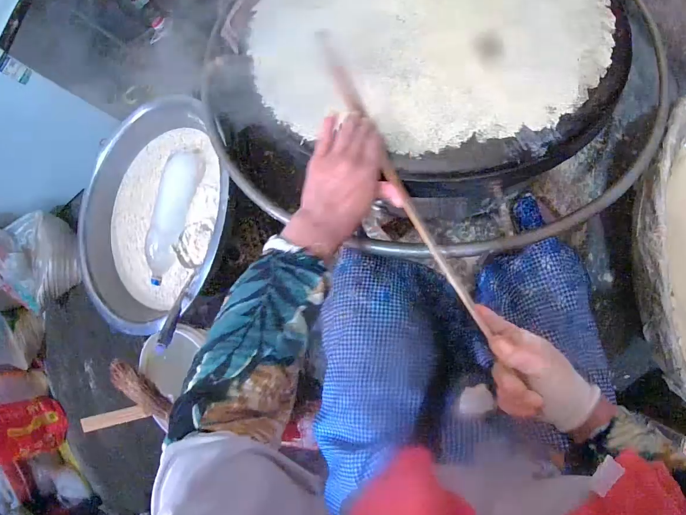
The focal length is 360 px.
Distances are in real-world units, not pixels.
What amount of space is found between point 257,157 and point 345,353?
30.4 centimetres

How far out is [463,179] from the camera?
1.355ft

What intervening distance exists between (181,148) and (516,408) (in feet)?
2.849

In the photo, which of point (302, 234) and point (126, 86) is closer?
point (302, 234)

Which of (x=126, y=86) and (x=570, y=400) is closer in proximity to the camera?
(x=570, y=400)

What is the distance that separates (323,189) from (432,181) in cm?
14.0

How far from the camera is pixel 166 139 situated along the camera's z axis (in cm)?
81.9

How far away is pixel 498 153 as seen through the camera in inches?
15.34

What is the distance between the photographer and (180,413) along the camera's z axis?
25.4 cm

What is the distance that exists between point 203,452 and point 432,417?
0.968ft

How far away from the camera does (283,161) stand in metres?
0.469

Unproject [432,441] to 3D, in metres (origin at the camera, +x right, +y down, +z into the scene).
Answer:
(0.096, 0.223, 0.388)

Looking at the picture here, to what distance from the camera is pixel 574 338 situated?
1.216 feet

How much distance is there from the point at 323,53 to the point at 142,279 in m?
0.671

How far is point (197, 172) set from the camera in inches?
31.58

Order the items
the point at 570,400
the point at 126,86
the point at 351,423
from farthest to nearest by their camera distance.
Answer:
1. the point at 126,86
2. the point at 351,423
3. the point at 570,400

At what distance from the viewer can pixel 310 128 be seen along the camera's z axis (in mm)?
454

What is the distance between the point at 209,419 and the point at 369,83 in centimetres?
42.2

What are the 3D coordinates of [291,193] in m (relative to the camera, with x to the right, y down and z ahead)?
(-0.070, -0.082, 0.467)

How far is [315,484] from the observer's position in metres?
0.263

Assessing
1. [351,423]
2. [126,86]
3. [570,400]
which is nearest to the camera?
[570,400]

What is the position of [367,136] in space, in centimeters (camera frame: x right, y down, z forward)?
(2.4, -13.5, 39.4)
